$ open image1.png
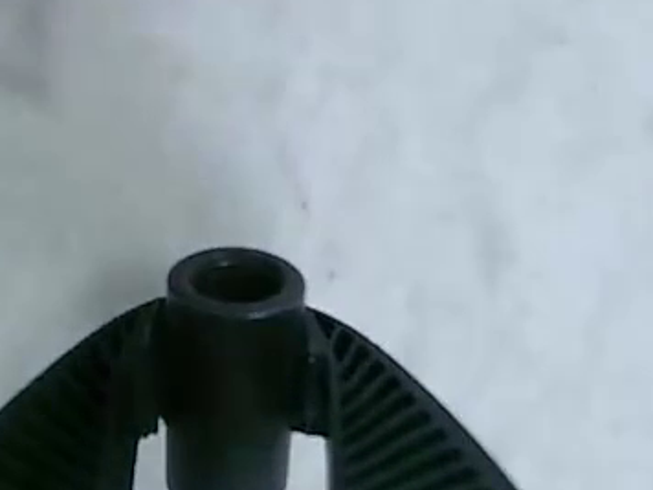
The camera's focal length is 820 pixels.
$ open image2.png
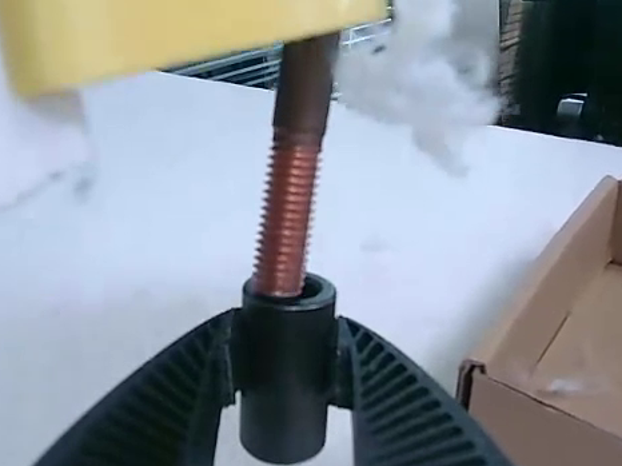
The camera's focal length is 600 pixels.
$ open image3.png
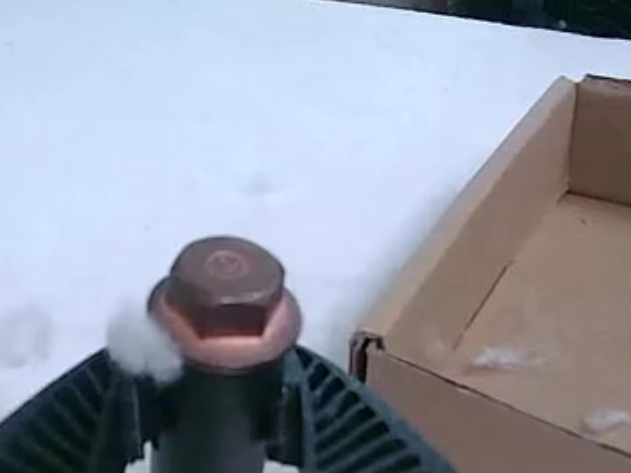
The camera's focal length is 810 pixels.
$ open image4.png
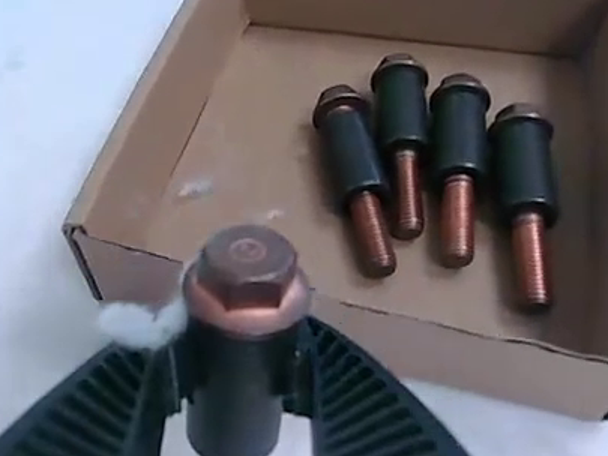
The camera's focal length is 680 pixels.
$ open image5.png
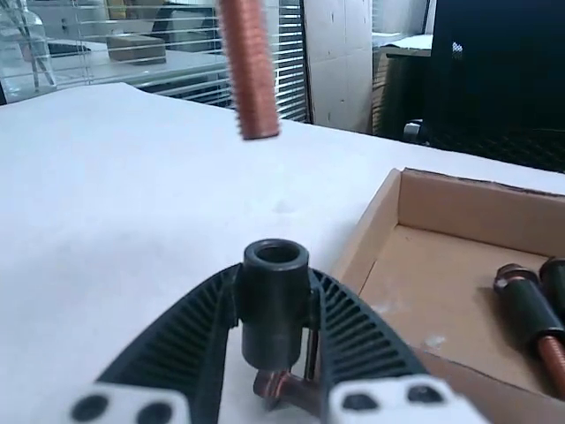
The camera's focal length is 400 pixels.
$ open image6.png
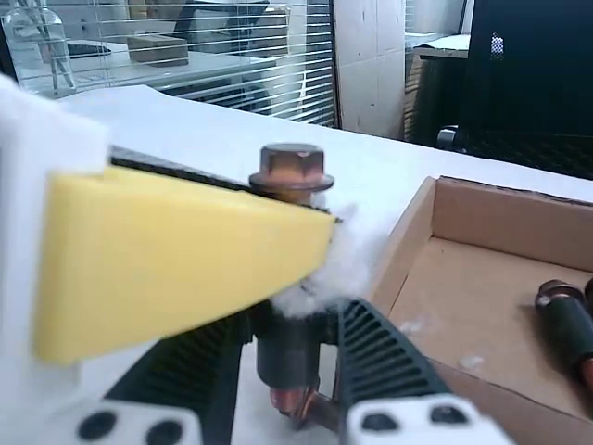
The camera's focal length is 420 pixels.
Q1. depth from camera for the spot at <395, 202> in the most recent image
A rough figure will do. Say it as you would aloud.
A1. Thirteen inches.

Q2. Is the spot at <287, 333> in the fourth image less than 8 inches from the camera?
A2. Yes.

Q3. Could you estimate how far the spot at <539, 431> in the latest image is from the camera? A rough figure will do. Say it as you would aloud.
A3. Five inches.

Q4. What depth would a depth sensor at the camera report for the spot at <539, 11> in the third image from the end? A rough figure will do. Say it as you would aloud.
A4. Eleven inches.

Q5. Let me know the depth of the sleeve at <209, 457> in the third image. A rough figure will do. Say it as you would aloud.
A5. Five inches.

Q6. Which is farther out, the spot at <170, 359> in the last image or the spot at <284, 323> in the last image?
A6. The spot at <284, 323> in the last image.

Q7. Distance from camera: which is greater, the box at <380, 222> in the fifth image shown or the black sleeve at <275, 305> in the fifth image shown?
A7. The box.

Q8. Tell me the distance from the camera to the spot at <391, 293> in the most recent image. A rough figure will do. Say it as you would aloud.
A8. Eight inches.

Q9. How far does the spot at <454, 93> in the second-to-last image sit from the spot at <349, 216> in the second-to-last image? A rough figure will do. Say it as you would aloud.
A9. Nineteen inches.

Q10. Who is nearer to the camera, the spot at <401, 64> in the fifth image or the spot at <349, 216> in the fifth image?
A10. The spot at <349, 216> in the fifth image.

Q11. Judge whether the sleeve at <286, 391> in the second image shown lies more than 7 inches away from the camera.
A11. No.

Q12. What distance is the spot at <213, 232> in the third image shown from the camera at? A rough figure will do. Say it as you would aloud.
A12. Eleven inches.

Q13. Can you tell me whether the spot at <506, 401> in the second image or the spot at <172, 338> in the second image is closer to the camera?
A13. The spot at <506, 401> in the second image.

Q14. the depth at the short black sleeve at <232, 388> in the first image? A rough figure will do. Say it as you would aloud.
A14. Five inches.

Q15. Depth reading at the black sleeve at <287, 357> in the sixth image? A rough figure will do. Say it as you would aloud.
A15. Five inches.

